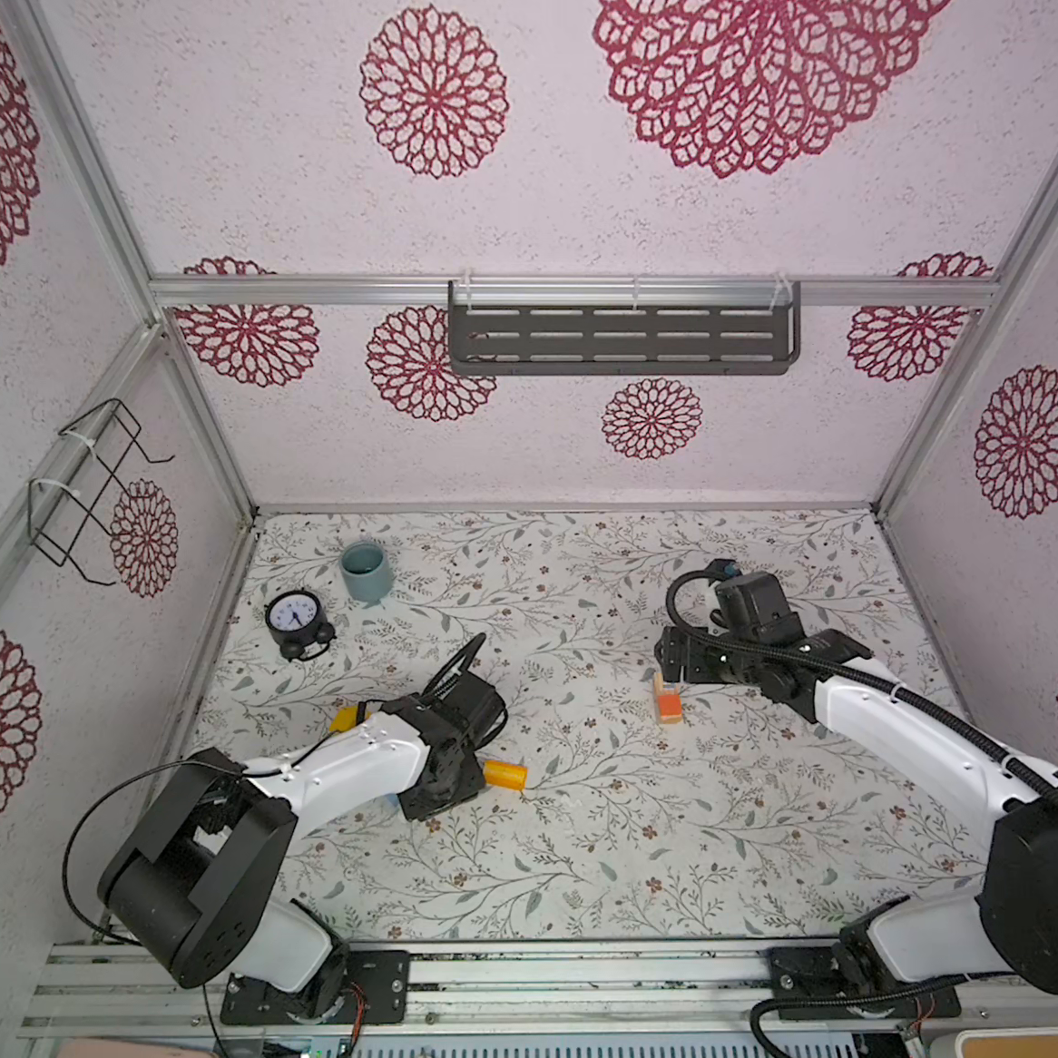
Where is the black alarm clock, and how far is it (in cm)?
(296, 619), 104.9 cm
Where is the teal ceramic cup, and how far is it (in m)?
(367, 566), 1.105 m
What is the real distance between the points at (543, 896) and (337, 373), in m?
0.817
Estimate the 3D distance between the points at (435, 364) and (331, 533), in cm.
36.1
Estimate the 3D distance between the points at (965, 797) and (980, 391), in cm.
79.4
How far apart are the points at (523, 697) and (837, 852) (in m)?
0.458
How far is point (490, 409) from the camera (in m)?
1.132
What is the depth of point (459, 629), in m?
1.079
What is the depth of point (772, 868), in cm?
84.0
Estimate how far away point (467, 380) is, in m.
1.085
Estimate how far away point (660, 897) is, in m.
0.819
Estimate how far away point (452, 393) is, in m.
1.102
